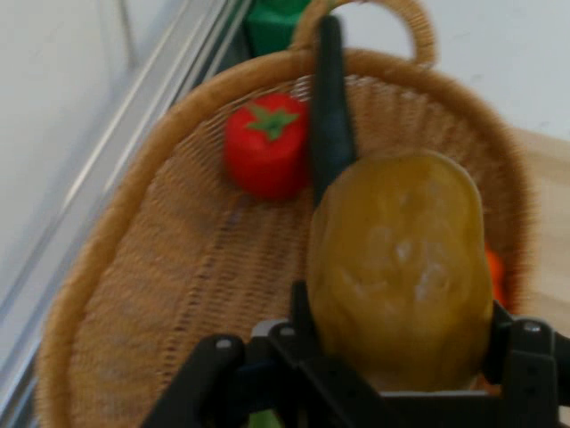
> How wide is the red tomato at pixel [265, 152] where the fingers would close on it (mm)?
61 mm
> Guess how far the yellow potato-like vegetable is from the lens. In mm, please.
138 mm
> Straight-line distance, the basket at pixel [187, 260] to the red tomato at pixel [265, 152] (mm)?
100 mm
> If I'm looking through this camera, how far away is the red tomato at pixel [265, 152] (mm)?
379 mm
